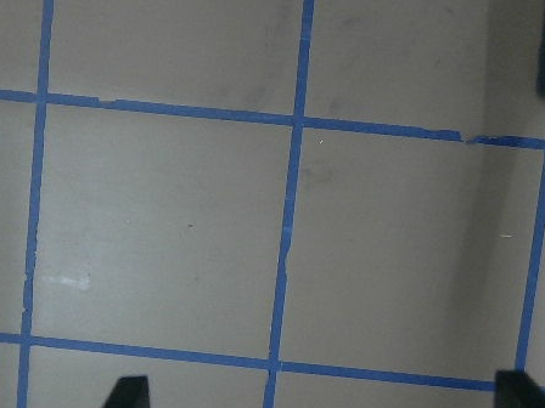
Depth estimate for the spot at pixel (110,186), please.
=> Approximately 0.54 m.
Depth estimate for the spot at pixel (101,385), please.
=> Approximately 0.56 m.
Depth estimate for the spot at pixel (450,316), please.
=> Approximately 0.55 m.
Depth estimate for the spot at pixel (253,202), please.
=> Approximately 0.54 m.
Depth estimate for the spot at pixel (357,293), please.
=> Approximately 0.55 m.
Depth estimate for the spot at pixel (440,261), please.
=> Approximately 0.54 m.
